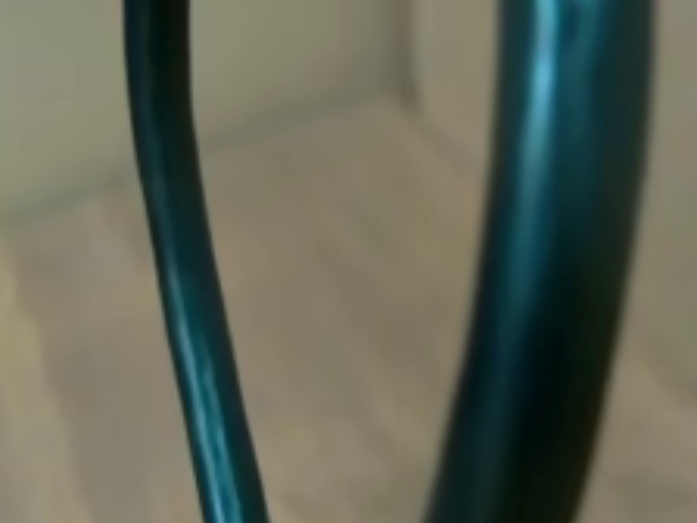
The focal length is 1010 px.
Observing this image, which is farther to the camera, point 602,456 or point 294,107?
point 294,107

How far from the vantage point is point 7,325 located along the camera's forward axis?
0.772m

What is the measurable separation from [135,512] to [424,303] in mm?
257

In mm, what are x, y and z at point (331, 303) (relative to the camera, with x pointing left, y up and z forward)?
(13, -32, 752)

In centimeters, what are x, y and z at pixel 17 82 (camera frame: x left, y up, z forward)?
(26.7, 14.3, 81.2)

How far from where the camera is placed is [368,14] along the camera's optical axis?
2.997 ft

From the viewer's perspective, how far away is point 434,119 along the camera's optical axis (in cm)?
90.5

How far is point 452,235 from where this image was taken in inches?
31.38

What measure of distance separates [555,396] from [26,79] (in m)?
0.819

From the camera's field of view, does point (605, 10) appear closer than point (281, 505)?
Yes

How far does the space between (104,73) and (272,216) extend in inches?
7.21

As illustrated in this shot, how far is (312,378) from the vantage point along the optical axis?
0.694 metres

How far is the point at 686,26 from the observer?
542 mm

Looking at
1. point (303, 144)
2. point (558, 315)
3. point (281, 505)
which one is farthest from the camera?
point (303, 144)

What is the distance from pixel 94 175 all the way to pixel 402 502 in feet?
1.455

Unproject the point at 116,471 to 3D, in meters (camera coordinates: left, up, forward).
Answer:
(0.152, -0.137, 0.647)

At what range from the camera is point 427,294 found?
29.38 inches

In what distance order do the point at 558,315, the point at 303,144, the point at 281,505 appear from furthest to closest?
the point at 303,144 → the point at 281,505 → the point at 558,315

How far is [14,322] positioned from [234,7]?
31.8cm

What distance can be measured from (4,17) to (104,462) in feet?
1.177

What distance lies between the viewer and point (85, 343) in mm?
744

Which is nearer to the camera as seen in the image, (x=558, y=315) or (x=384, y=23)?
(x=558, y=315)

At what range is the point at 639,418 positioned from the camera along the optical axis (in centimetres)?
63.8
